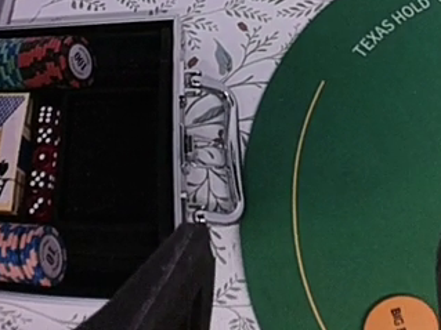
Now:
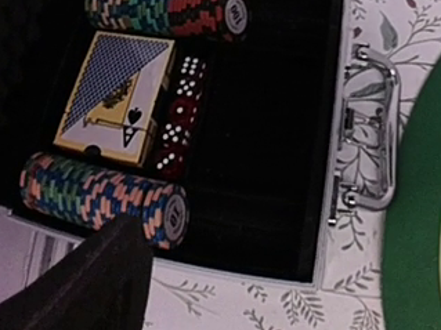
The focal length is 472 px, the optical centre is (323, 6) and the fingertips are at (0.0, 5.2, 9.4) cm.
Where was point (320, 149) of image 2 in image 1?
[163, 175]
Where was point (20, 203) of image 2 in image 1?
out of view
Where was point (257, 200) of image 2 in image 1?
[121, 230]
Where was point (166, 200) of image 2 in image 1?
[39, 241]
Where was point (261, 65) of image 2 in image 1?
[109, 105]
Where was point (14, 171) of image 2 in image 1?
out of view
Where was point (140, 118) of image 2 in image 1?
[7, 169]
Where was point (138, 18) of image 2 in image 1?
out of view
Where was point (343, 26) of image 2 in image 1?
[174, 59]
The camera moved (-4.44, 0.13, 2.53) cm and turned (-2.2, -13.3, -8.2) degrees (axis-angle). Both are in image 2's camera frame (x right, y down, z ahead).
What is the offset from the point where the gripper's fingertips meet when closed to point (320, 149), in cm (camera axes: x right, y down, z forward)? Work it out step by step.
In image 1: (163, 175)
Lens distortion: too large to triangulate
Estimated depth ~ 25.8 cm
Right of the camera ~ -0.2 cm
Down from the camera ~ 8.1 cm
Offset = (right, down, depth) - fingertips = (-0.2, 8.1, 25.8) - (0.0, 5.2, 9.4) = (-0.2, 2.9, 16.4) cm
Between the fingers? no
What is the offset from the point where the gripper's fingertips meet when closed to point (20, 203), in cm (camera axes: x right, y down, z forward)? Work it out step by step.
In image 1: out of view, so can't triangulate
Estimated depth ~ 23.9 cm
Right of the camera ~ -19.3 cm
Down from the camera ~ 12.5 cm
Offset = (right, down, depth) - fingertips = (-19.3, 12.5, 23.9) - (0.0, 5.2, 9.4) = (-19.3, 7.3, 14.5) cm
Between the fingers? no
